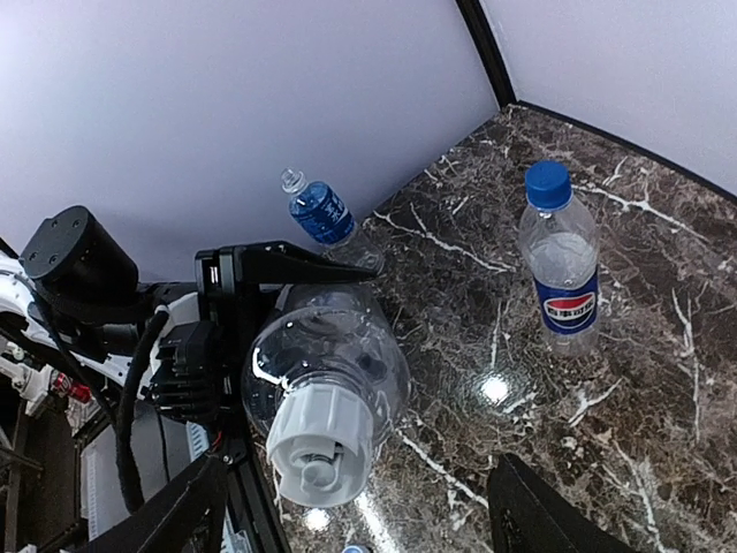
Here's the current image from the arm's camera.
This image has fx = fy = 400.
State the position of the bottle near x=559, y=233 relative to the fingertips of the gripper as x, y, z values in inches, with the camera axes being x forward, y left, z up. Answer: (5.9, -5.4, 3.2)
